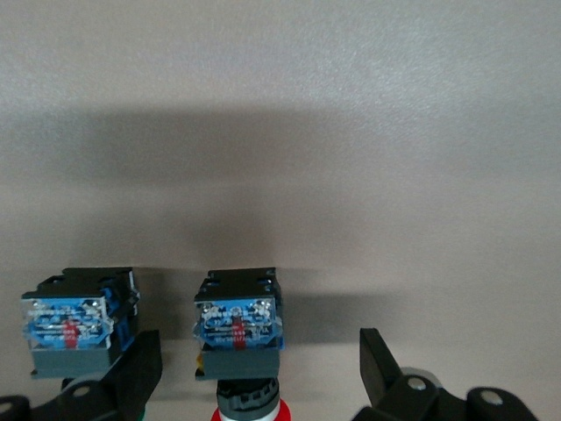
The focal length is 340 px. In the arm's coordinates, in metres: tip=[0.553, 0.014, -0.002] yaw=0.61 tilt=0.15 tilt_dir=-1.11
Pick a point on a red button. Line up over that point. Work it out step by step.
Red button: at (237, 324)
Going straight down, the gripper lands at: (260, 335)
Offset right in the picture: about -0.007 m
Offset up in the picture: about 0.018 m
Picture right, in the arm's axes = (cos(yaw), sin(yaw)) = (cos(0.61), sin(0.61)) = (0.820, 0.573)
Picture up, in the arm's axes = (-sin(yaw), cos(yaw)) = (-0.573, 0.820)
Move = offset right * picture right + offset up * picture up = -0.007 * (0.820, 0.573) + 0.018 * (-0.573, 0.820) = (-0.016, 0.011) m
New position = tip + move = (0.553, 0.014) + (-0.016, 0.011) = (0.537, 0.025) m
Length of the move = sqrt((-0.016)^2 + 0.011^2) = 0.019 m
Lined up before the move (within 0.02 m)? 0.019 < 0.02, so yes
